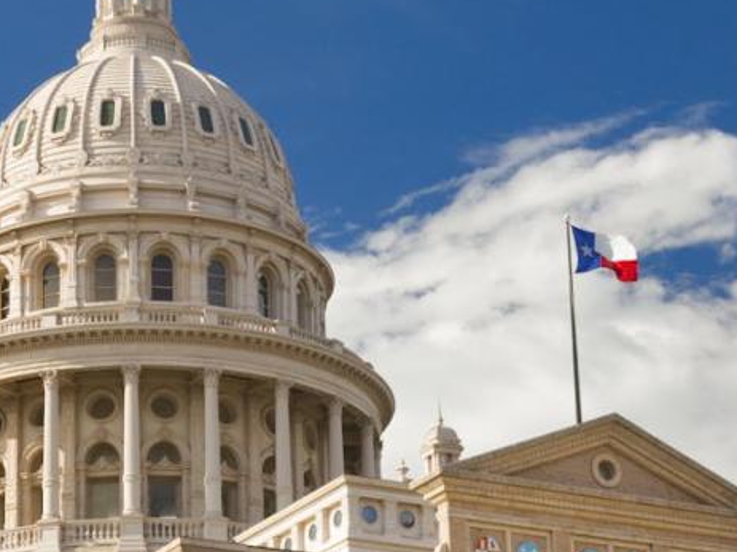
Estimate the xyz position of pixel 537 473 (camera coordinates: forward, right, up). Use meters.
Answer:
(71.69, 4.78, -5.59)

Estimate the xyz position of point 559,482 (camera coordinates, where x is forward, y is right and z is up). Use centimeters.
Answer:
(7180, 542, -587)

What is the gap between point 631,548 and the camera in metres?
72.6

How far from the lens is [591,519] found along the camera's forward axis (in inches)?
2832

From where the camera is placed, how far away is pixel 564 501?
235ft

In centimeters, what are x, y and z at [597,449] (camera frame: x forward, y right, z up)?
(7260, 657, -498)

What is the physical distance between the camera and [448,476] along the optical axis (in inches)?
2734

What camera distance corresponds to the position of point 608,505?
236ft

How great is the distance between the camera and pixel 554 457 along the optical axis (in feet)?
236

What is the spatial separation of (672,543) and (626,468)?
2.62 meters

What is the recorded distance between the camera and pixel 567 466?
72140 mm

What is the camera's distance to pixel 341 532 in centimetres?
7222

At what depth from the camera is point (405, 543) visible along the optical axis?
71769mm
